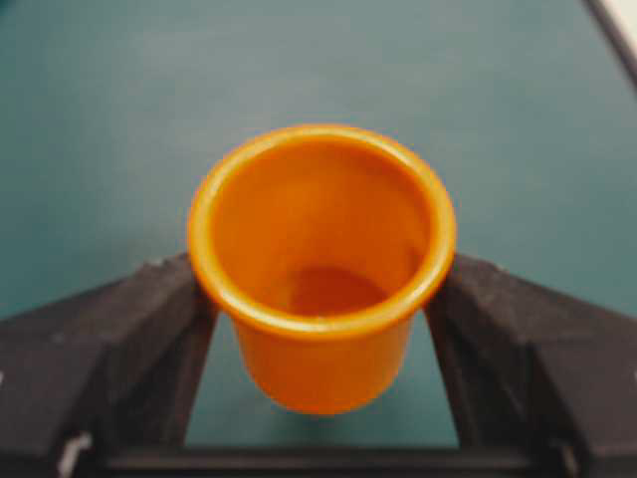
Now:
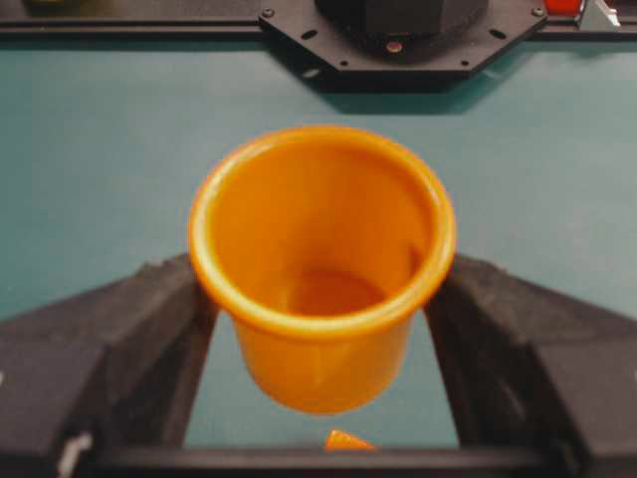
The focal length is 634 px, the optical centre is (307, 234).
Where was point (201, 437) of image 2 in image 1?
out of view
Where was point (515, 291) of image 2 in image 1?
on the gripper
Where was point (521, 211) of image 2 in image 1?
[70, 169]
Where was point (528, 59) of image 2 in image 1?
out of view
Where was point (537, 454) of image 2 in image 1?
on the gripper
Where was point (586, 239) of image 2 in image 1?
[156, 190]
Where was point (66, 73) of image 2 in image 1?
out of view
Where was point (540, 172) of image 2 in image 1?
[101, 102]
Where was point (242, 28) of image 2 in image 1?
out of view
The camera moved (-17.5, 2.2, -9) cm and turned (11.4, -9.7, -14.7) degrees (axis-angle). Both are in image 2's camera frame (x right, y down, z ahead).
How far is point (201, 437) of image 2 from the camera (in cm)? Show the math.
In image 1: out of view, so can't triangulate
Depth ≈ 29.9 cm
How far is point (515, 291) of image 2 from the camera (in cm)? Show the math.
In image 1: it moves with the camera, so can't triangulate
Depth ≈ 11.8 cm
